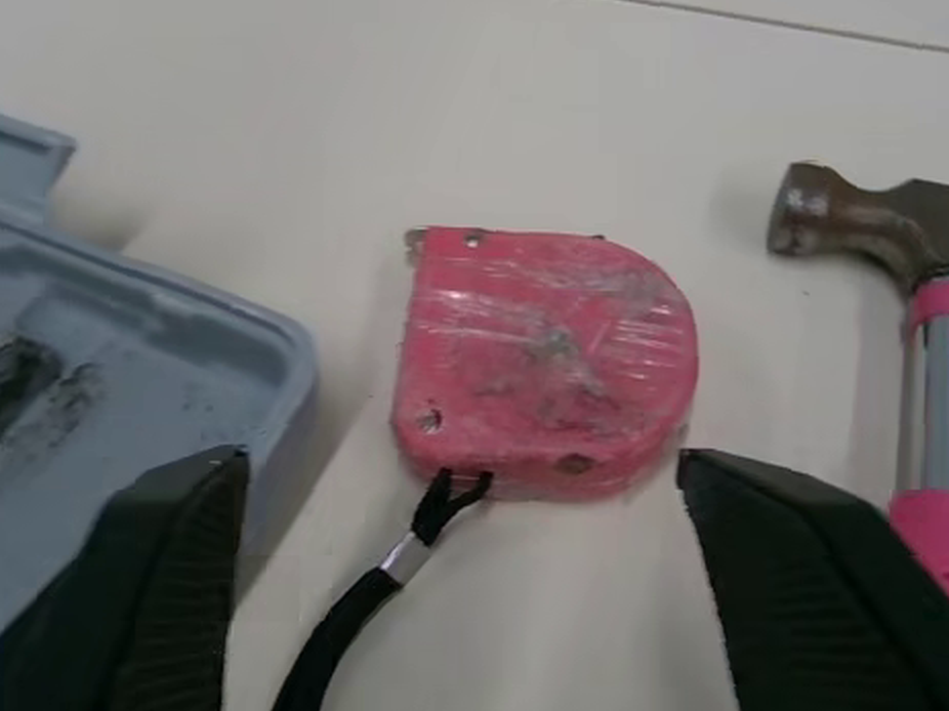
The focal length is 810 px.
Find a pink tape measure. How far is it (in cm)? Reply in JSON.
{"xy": [550, 345], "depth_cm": 15.4}
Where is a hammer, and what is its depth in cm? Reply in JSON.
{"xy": [945, 242], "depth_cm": 15.9}
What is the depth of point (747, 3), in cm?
23.2
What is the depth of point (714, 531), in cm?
10.0
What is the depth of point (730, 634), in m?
0.094
